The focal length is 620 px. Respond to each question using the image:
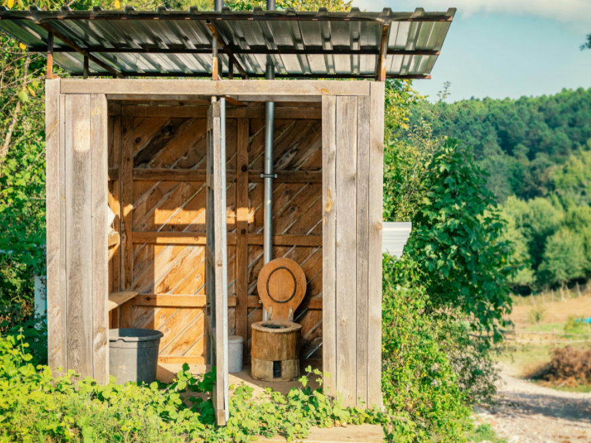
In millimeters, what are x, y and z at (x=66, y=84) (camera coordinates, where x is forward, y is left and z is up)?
(4712, 1724, 1032)

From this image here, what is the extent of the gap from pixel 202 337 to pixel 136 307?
0.75 metres

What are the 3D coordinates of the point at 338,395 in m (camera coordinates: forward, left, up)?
(4.63, -0.32, -1.31)

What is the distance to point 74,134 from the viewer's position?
474cm

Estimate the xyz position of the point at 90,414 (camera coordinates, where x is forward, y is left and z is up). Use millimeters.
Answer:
(4362, 1430, -1353)

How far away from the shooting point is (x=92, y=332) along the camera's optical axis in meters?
4.79

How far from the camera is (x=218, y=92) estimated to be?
455cm

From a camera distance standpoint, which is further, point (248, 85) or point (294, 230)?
point (294, 230)

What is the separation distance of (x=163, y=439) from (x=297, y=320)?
7.56ft

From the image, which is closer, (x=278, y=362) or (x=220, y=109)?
(x=220, y=109)

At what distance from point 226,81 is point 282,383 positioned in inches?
108

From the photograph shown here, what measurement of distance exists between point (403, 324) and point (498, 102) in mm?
28445

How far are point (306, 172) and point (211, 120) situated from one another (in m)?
1.87

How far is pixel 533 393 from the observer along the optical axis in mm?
22595

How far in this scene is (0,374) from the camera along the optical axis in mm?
4923

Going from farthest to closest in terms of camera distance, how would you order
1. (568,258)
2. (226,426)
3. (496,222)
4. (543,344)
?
(568,258), (543,344), (496,222), (226,426)

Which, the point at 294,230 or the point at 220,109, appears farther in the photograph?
the point at 294,230

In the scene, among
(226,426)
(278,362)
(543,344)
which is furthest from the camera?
(543,344)

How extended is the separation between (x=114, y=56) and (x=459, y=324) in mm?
6141

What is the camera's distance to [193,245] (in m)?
6.41

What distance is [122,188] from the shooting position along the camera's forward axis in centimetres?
638

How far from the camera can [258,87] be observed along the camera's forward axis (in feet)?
14.8

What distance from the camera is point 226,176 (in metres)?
6.46
